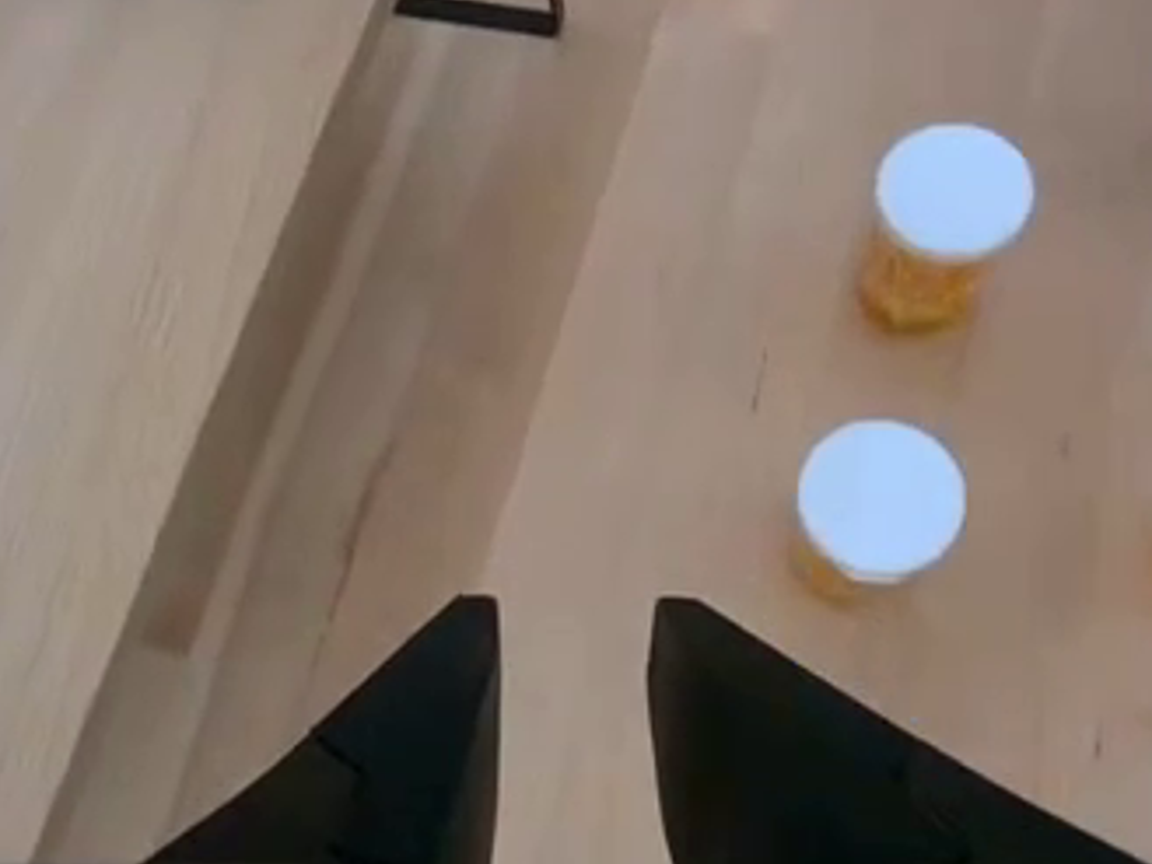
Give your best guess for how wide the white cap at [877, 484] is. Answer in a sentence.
From the image, the width of the white cap at [877, 484] is estimated at 0.046 m.
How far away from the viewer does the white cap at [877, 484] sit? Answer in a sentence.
In camera coordinates, the white cap at [877, 484] has a depth of 0.319 m.
